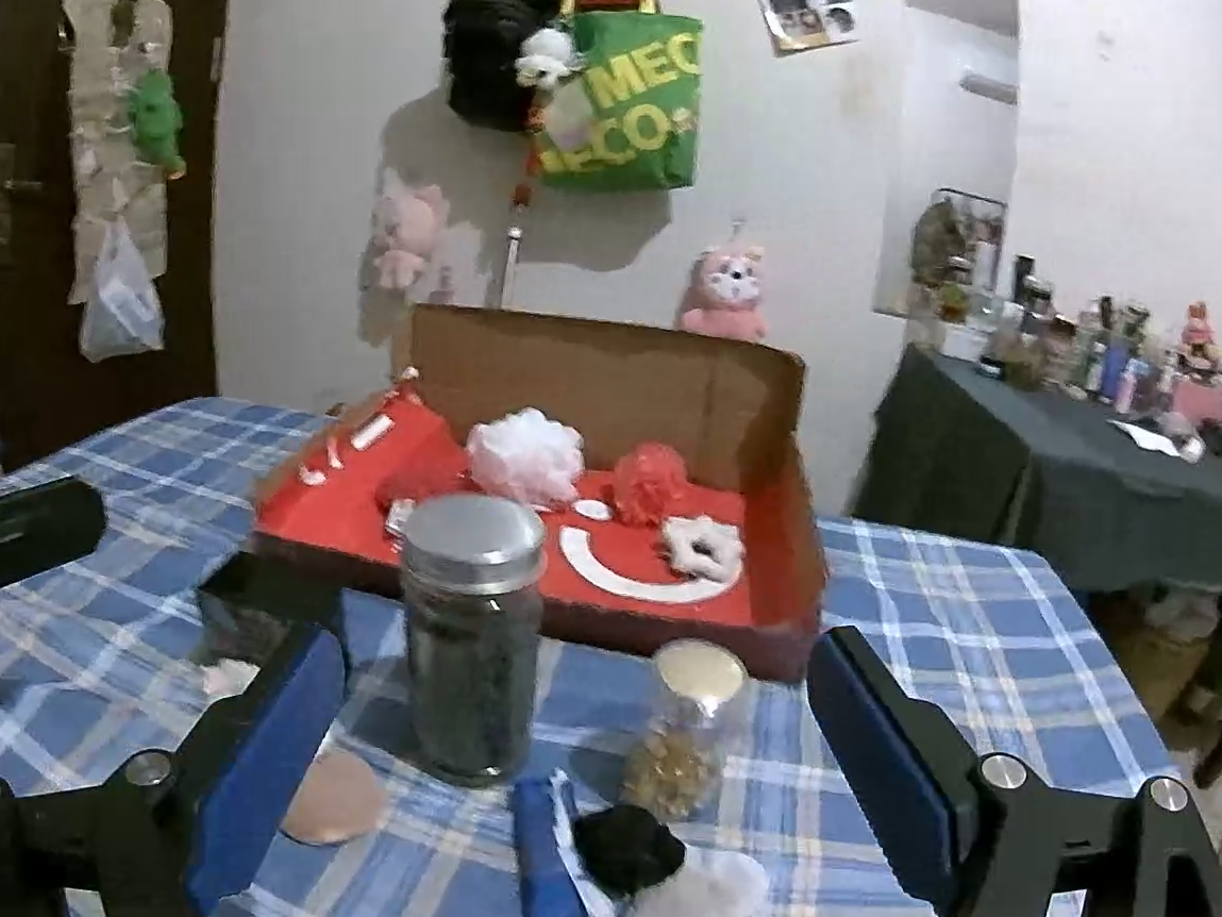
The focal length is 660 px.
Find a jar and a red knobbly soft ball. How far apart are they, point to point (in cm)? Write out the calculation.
Jar: pixel (472, 561), depth ≈ 22.8 cm
Red knobbly soft ball: pixel (650, 479), depth ≈ 51.2 cm
Gap across the image ≈ 9.9 cm
Depth gap = 51.2 - 22.8 = 28.4 cm
Straight-line distance = √(gap across the image² + depth gap²) = √(9.9² + 28.4²) = 30.1 cm
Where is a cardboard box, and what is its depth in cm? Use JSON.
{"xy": [709, 397], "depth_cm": 56.4}
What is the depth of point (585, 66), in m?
1.105
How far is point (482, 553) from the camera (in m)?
0.230
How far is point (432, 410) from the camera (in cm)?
62.0
